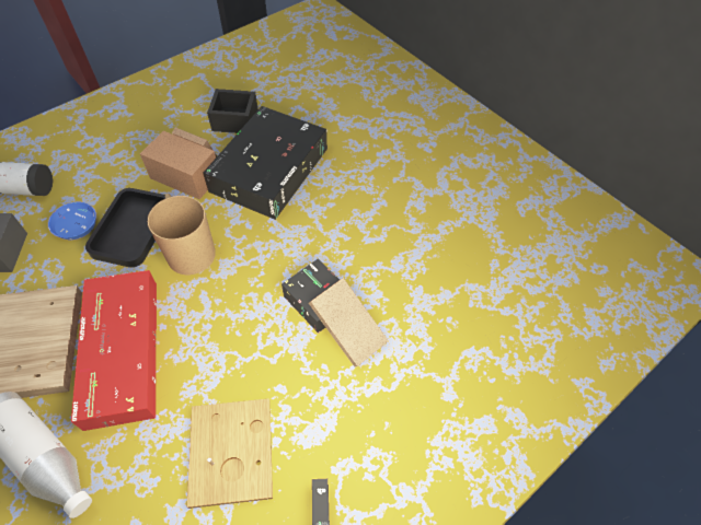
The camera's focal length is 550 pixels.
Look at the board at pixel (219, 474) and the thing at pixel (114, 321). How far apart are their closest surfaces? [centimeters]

5.2

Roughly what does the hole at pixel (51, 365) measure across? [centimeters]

1.4

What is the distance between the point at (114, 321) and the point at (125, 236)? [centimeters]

19.7

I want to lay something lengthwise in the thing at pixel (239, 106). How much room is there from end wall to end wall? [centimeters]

6.6

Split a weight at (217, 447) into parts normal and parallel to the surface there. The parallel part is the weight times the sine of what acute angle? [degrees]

0

